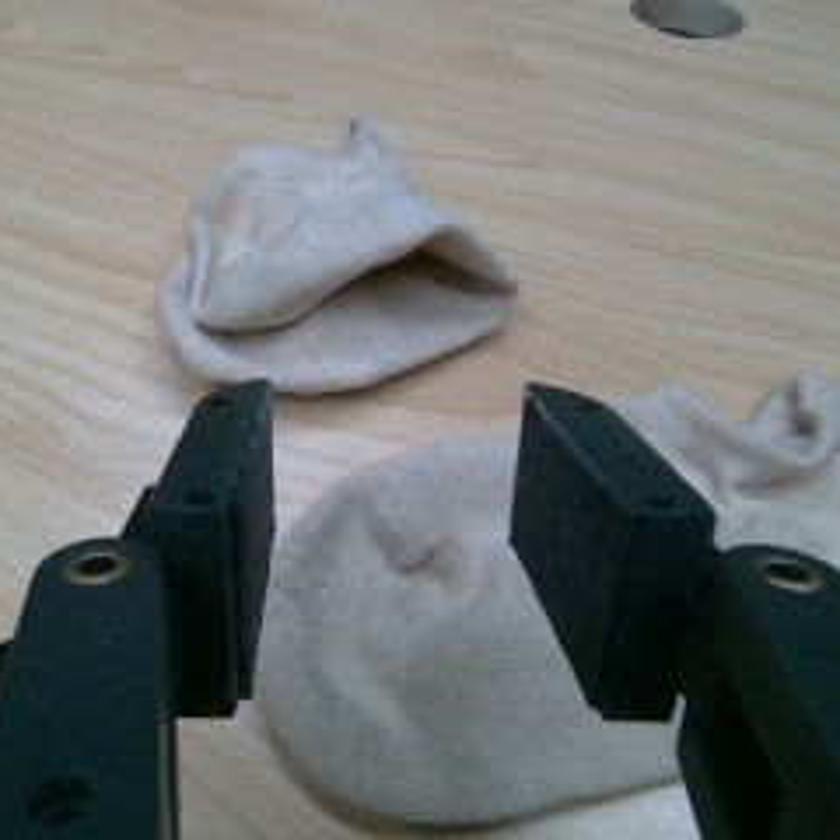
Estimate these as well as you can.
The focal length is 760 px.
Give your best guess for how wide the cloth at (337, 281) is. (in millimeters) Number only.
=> 73
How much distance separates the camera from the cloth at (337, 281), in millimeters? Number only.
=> 185
